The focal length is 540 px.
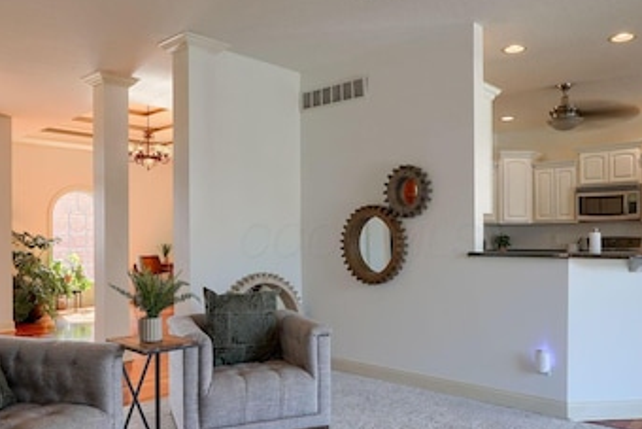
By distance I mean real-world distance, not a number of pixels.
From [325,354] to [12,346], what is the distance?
1.65 metres

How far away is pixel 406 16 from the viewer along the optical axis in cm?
394

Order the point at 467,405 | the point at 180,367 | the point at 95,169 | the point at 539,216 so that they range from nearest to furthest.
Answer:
the point at 180,367, the point at 467,405, the point at 95,169, the point at 539,216

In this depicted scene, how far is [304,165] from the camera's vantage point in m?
5.27

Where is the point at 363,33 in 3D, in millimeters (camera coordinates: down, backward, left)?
(-1408, -4280, -347)

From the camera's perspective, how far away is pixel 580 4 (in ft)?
12.0

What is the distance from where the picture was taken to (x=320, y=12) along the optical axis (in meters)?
3.90

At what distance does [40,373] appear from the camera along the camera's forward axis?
273cm

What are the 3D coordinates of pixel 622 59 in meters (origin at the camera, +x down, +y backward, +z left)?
(-1.38, -4.74, -2.71)

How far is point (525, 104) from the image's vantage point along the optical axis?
6.37 m

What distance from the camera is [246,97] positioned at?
16.0 feet

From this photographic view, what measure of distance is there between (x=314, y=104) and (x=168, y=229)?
698 centimetres

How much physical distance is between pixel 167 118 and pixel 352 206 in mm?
4402

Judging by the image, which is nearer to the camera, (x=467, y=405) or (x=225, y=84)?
(x=467, y=405)

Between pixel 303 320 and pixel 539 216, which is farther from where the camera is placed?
pixel 539 216

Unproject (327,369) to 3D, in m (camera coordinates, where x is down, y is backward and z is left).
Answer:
(0.95, -3.26, -0.05)

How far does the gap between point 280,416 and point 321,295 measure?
2.00m

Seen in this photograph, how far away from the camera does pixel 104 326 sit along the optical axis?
5.33 m

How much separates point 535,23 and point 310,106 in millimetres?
2133

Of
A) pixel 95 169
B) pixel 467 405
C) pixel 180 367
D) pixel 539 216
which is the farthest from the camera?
pixel 539 216

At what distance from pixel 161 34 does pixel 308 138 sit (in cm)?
157

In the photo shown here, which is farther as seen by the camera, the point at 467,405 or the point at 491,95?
the point at 491,95

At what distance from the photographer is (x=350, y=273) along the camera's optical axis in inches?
191
